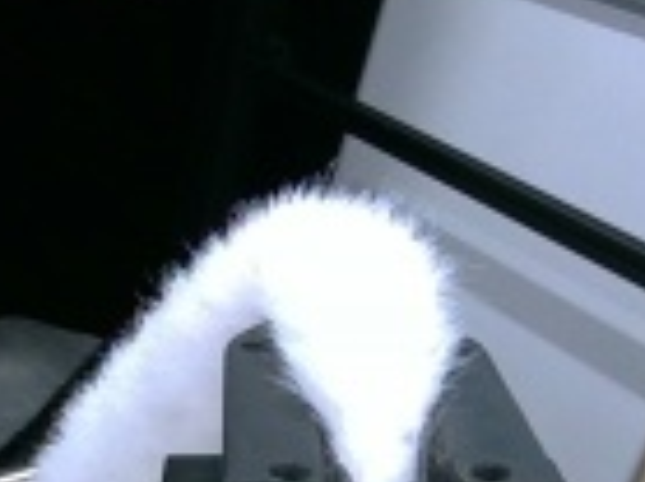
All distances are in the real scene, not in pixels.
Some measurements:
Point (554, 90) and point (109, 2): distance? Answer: 0.72 m
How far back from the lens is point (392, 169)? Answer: 1.76 m
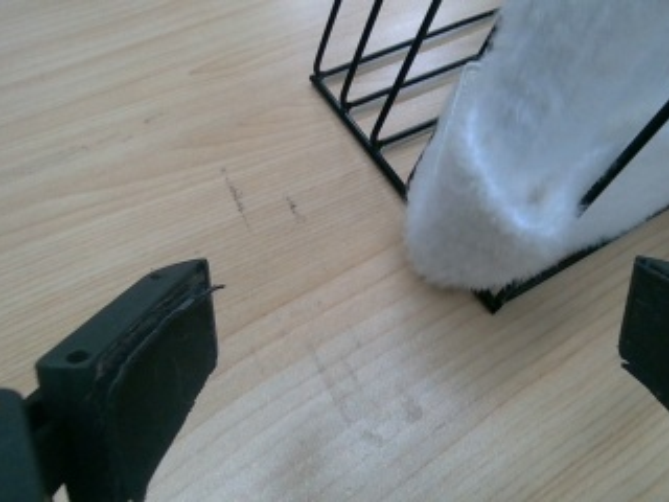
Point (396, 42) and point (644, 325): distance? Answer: 0.23 m
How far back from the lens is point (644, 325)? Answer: 0.09 m
